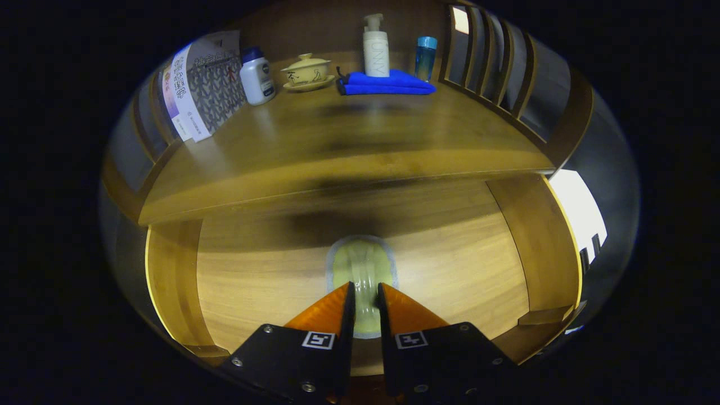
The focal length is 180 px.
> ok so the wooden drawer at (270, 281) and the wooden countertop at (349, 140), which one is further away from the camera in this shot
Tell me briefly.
The wooden drawer is more distant.
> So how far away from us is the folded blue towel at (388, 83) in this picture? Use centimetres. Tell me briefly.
Its depth is about 20.4 centimetres.
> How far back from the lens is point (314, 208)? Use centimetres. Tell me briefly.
I'd say 22.9 centimetres.
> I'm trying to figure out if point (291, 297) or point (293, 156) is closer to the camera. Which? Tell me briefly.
Point (293, 156) is closest.
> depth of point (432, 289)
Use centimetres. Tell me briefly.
Point (432, 289) sits about 17.5 centimetres away.
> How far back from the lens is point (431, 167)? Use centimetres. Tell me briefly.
It's about 12.6 centimetres away.
